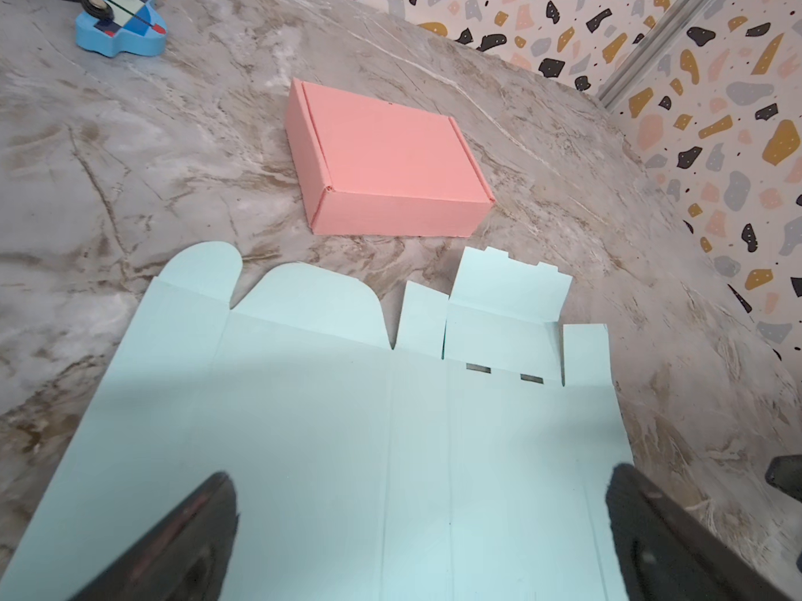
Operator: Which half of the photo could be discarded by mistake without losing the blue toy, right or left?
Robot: right
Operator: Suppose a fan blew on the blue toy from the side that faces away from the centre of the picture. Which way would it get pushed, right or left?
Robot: right
